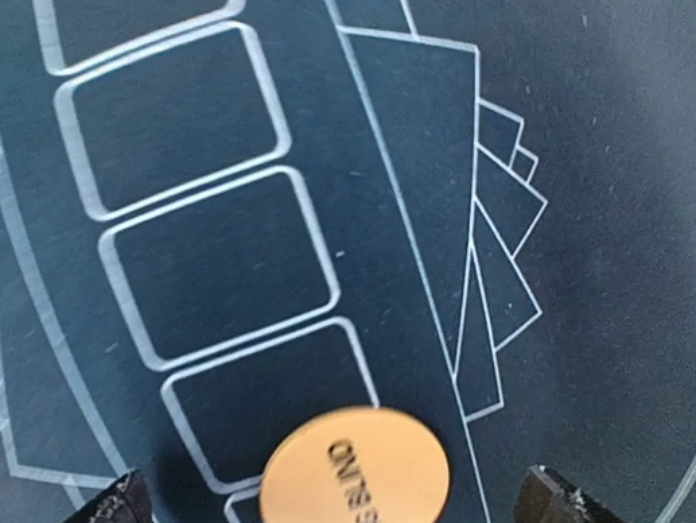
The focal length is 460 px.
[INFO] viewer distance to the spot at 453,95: 10.2 cm
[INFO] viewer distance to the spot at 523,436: 11.6 cm
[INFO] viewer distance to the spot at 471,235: 10.7 cm
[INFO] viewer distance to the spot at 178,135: 9.2 cm
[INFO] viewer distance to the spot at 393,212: 10.2 cm
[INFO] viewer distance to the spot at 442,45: 10.1 cm
